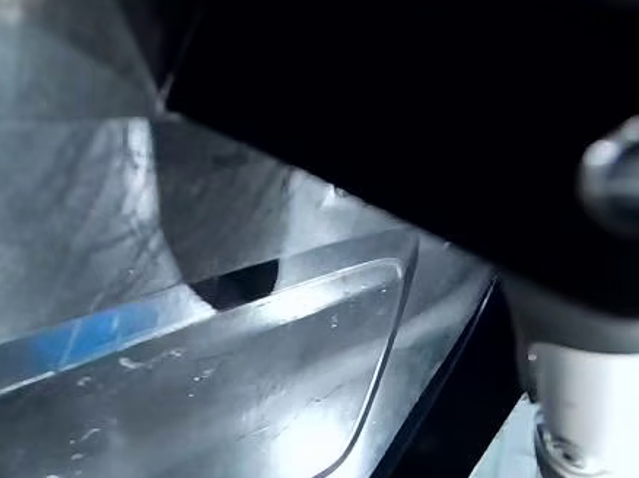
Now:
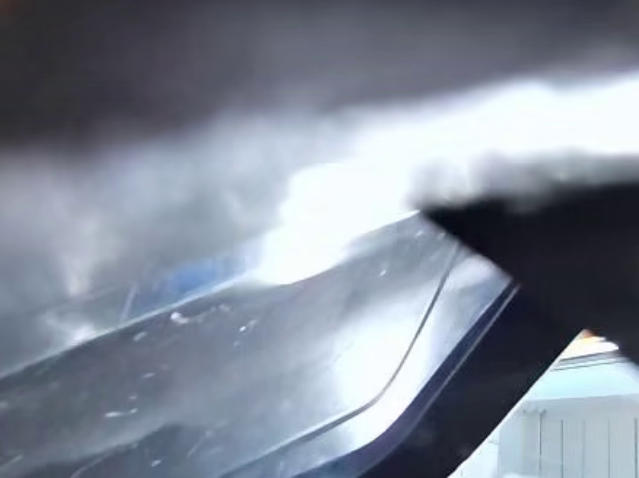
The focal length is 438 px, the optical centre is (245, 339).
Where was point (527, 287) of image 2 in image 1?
on the gripper
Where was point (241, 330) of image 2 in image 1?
moved
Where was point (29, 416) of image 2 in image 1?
moved
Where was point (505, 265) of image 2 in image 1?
on the gripper
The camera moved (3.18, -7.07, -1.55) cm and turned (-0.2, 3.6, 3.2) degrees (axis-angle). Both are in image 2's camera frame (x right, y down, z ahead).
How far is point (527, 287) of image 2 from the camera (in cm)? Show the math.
Same point in image 1: it moves with the camera, so can't triangulate
Estimated depth ≈ 6.7 cm
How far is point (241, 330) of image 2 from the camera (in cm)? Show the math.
Same point in image 1: it moved, so can't triangulate
Estimated depth ≈ 8.3 cm
